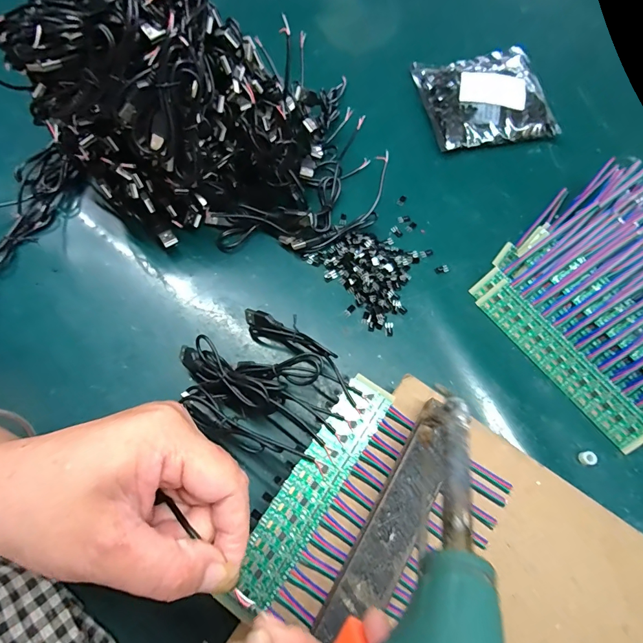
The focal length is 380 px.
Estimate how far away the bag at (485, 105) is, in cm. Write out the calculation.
Opposite edges: (424, 109), (543, 89)
True span ~ 13.8 cm
Apparent span = sqrt((543 - 424)**2 + (109 - 89)**2) = 121 px
Depth = focal length * true span / apparent span = 380 * 13.8 / 121 = 43.3 cm
